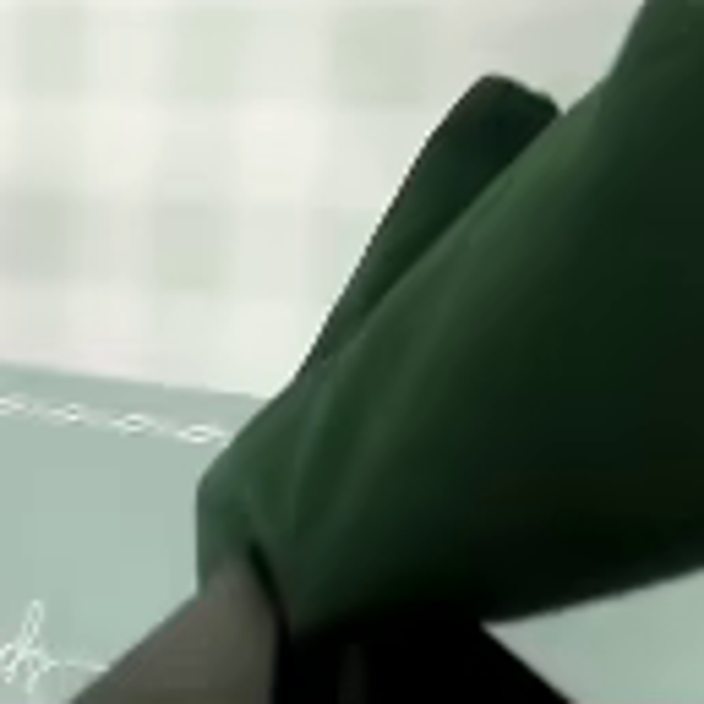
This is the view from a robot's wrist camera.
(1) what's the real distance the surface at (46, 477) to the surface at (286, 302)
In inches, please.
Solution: Approximately 6.1 inches.
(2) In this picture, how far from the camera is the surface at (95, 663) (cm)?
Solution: Approximately 59.2 centimetres.
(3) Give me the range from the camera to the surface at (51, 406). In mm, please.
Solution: Approximately 583 millimetres.
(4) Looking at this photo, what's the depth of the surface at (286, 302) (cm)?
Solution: Approximately 52.8 centimetres.
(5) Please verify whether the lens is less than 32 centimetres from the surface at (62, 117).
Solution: No.
